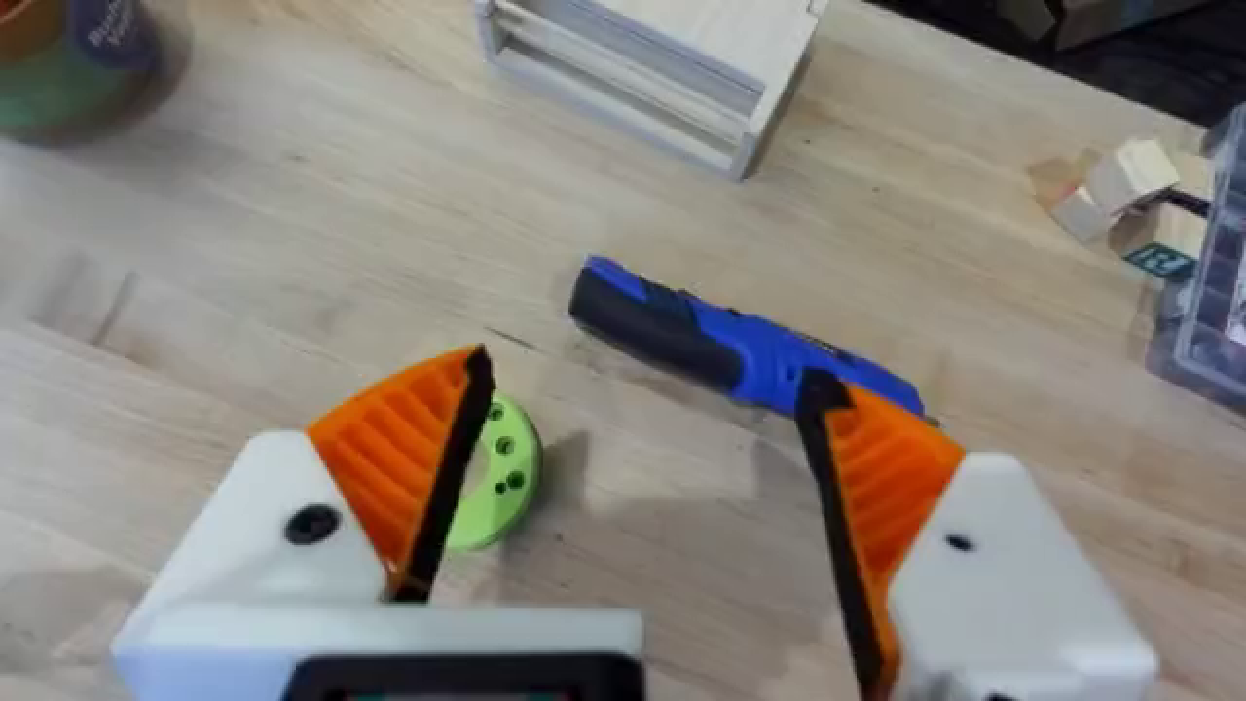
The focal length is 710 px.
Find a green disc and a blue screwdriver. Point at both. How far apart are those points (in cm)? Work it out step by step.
Green disc: at (495, 468), depth ≈ 37.2 cm
Blue screwdriver: at (731, 351), depth ≈ 36.9 cm
Gap across the image ≈ 13.7 cm
Depth gap = 37.2 − 36.9 = 0.3 cm
Total distance = √(gap across the image² + depth gap²) = √(13.7² + 0.3²) = 13.7 cm
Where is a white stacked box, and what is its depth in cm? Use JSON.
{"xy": [643, 57], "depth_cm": 43.2}
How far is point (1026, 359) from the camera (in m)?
0.431
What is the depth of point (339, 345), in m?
0.403
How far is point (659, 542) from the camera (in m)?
0.387
